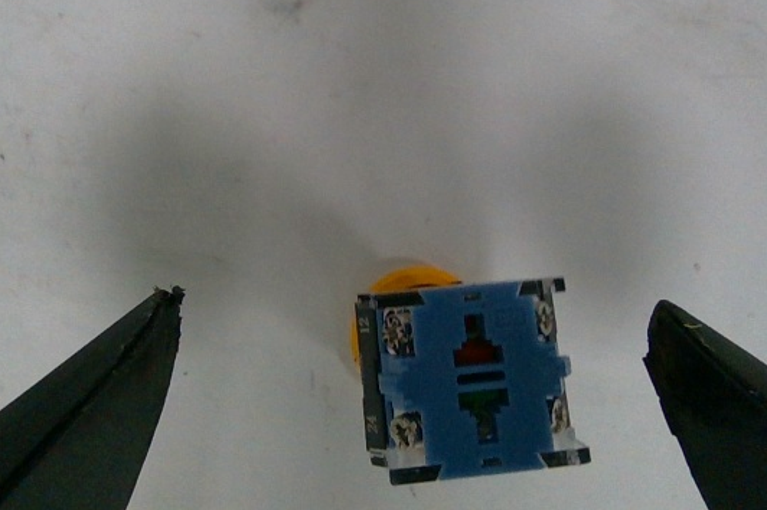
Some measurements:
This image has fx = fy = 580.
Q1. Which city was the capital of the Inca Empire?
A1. The capital of the Inca Empire was Cusco.

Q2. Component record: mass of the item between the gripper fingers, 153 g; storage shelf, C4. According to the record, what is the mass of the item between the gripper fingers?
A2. 153 g

Q3. What lateral offset do the fingertips have to make up to be aligned with the block located at <475, 379>?
A3. 0.011m right

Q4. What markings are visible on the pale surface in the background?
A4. The surface bears faint smudges and scattered small dark specks.

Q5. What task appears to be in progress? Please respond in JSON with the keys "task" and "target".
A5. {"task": "positioning an open gripper to grasp an object", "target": "blue component with metal screws"}

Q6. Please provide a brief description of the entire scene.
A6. A boxy component with a blue face, metal screws at its corners and red and green details in its centre rests on a pale surface. A rounded orange part is partly visible beneath it. Two dark gripper fingers extend into view from the left and right sides.

